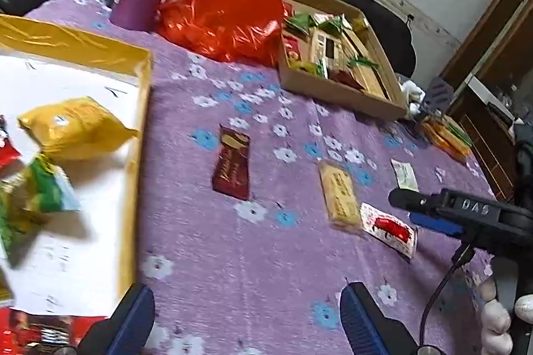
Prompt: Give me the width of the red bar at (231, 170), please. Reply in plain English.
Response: The red bar at (231, 170) measures 0.030 m across.

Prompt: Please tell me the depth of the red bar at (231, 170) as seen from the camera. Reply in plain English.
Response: In camera coordinates, the red bar at (231, 170) has a depth of 0.283 m.

